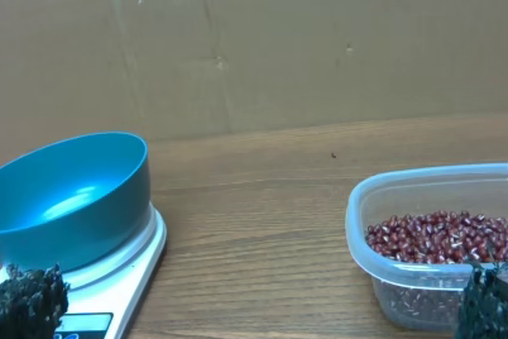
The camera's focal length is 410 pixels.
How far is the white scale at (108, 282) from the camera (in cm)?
34.5
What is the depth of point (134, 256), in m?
0.368
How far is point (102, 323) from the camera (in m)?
0.312
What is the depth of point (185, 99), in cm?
64.5
